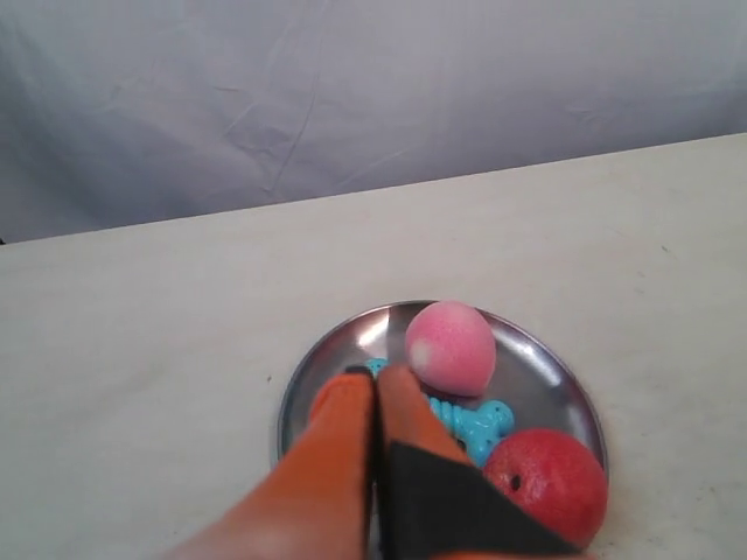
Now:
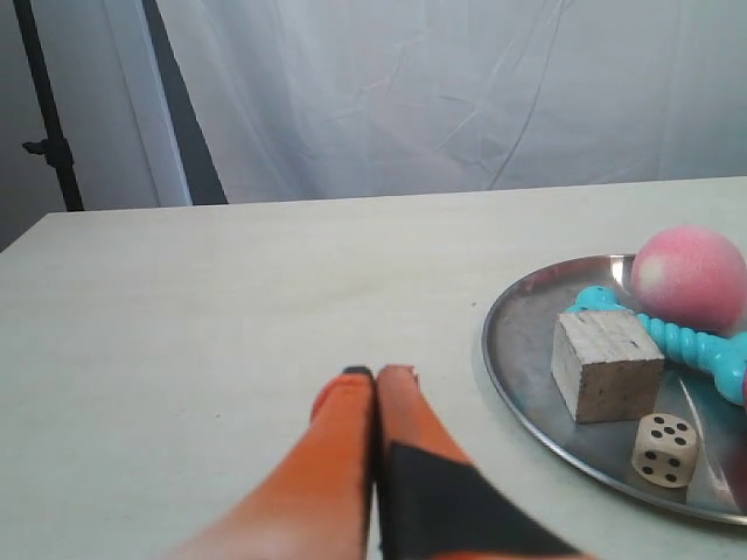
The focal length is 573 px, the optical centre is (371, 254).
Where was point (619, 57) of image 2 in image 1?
[391, 49]
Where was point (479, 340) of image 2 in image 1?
[276, 426]
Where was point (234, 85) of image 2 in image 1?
out of view
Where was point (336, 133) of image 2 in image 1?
[96, 131]
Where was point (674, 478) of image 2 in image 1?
out of view
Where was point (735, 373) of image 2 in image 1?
[481, 449]
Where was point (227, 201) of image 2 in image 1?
out of view
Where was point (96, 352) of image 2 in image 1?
out of view
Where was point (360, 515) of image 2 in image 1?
on the gripper
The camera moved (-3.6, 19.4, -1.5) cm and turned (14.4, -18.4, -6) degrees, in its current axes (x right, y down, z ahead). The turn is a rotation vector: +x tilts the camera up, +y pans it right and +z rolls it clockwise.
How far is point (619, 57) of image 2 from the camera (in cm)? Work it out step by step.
Same point in image 1: (391, 49)
Lens distortion: small
Without the rotation = (391, 49) rotated by (-14.4, 18.4, 6) degrees = (593, 206)
Shift in y = 206 − 57 = 149 px
Pixels from centre = 206 − 254 = -48 px
Depth = (focal length × move down − pixels from centre × move ahead) ÷ shift = (573 × 19.4 − (-48) × (-1.5)) ÷ 149 = (11116.2 − 72) ÷ 149 = 11044.2 ÷ 149 = 74.1 cm
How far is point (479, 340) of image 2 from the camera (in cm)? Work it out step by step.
Same point in image 1: (276, 426)
Lens distortion: small
Without the rotation = (276, 426) rotated by (-14.4, 18.4, 6) degrees = (434, 596)
Shift in y = 596 − 340 = 256 px
Pixels from centre = 596 − 254 = 342 px
Depth = (focal length × move down − pixels from centre × move ahead) ÷ shift = (573 × 19.4 − 342 × (-1.5)) ÷ 256 = (11116.2 − (-513)) ÷ 256 = 11629.2 ÷ 256 = 45.4 cm
